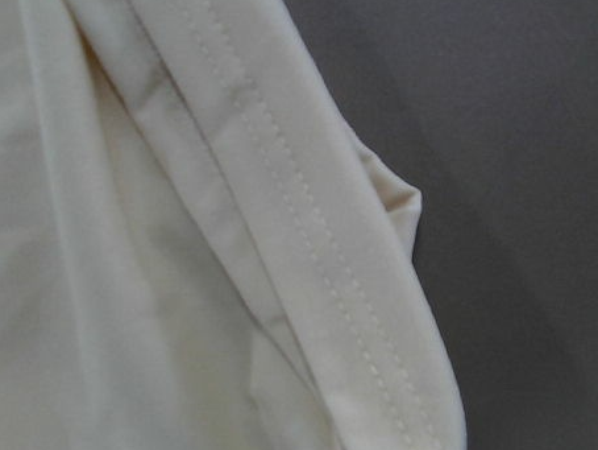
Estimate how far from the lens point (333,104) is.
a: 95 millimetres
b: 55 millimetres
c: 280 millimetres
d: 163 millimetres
d
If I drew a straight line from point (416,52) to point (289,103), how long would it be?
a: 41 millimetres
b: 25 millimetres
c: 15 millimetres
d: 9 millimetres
a
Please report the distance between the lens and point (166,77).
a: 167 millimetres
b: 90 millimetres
a
